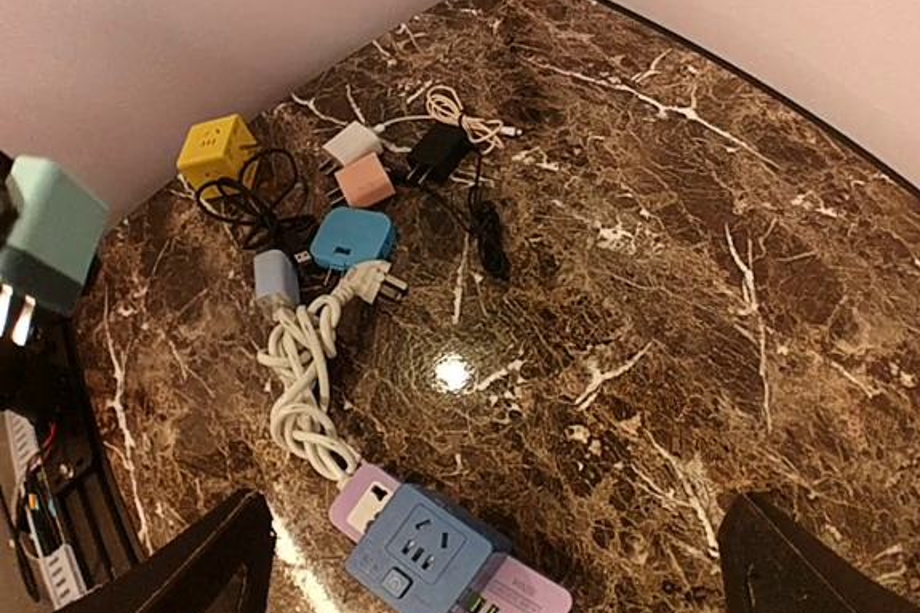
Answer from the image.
**Scanning the photo from top to bottom, which of the blue square adapter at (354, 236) or the purple power strip would you reach first? Answer in JSON.**
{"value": "the blue square adapter"}

**If we want the blue square adapter and the purple power strip less likely to touch, which way should the blue square adapter be nudged sideways in the picture, right or left? Answer in JSON.**
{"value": "left"}

**Applying a synthetic depth-of-field filter focused right near the lens, which would lose less detail, the plug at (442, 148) or the purple power strip? Answer in JSON.**
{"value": "the purple power strip"}

**With two side-by-side cameras at this spot, which would have the smaller pixel offset between views: the purple power strip or the blue square adapter? Answer in JSON.**
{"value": "the blue square adapter"}

**In the camera image, the purple power strip is absent from which side of the blue square adapter: right or left? Answer in JSON.**
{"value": "left"}

